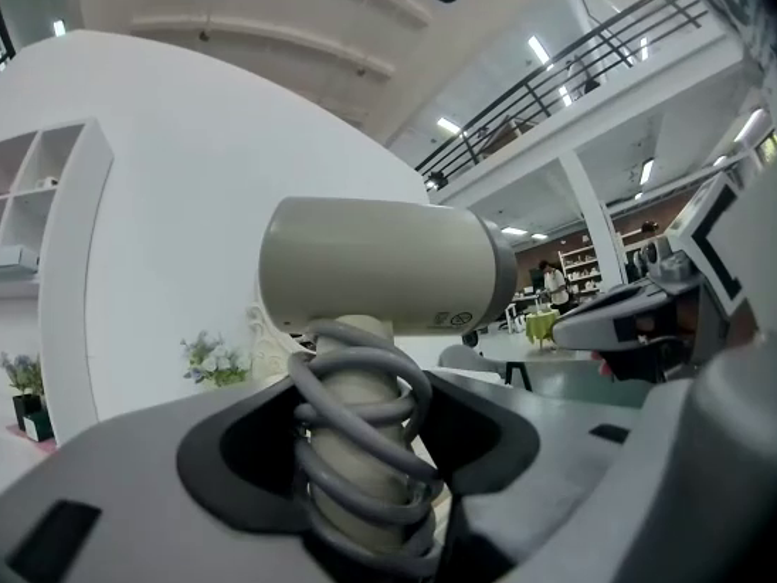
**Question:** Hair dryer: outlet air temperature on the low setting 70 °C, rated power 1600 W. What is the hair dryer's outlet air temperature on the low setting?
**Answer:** The outlet air temperature on the low setting is 70 °C.

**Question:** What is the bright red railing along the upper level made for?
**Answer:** The railing along the upper level is black, not red, and it guards the edge of that level.

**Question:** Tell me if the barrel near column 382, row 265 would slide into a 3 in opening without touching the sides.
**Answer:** Yes

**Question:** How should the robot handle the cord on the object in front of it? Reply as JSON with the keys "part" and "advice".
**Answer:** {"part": "cord", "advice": "Keep the coils together and avoid pulling or snagging them while moving the object."}

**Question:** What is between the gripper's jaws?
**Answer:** A hair dryer with its cord wrapped around the handle

